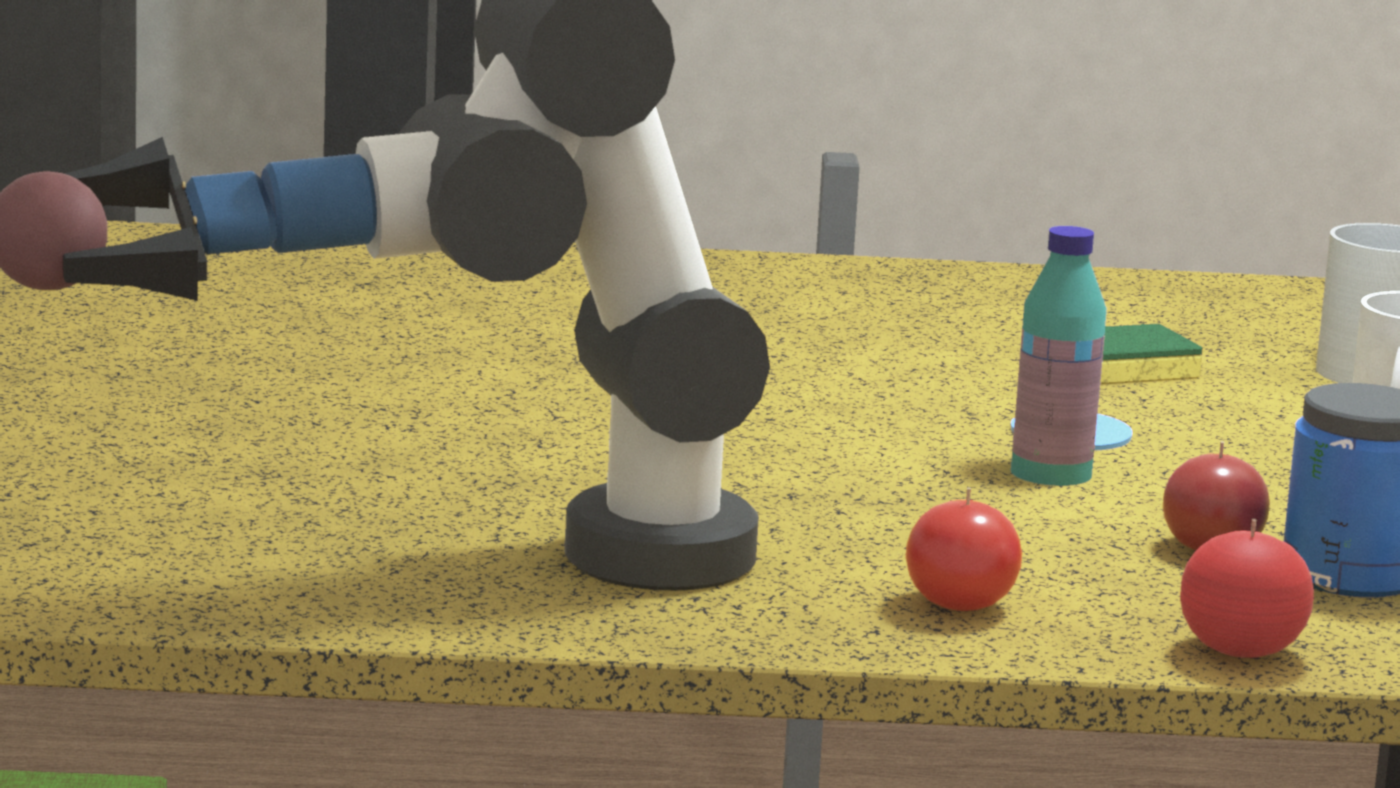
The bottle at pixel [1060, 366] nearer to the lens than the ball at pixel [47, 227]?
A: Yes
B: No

B

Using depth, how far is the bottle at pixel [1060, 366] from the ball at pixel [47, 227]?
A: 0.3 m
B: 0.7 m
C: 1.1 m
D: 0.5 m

B

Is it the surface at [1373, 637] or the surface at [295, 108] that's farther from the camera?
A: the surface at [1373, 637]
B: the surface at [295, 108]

B

